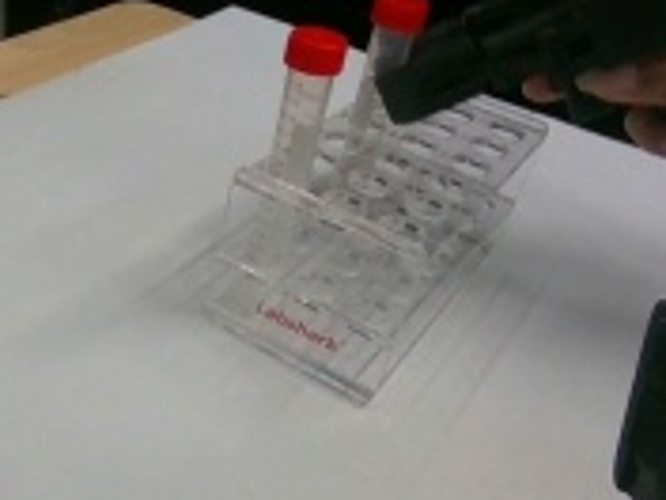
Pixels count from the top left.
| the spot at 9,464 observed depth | 10.3 in |
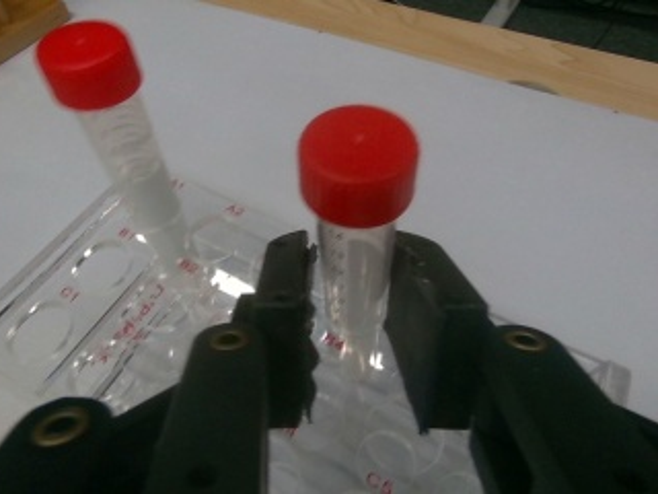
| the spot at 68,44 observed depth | 3.7 in |
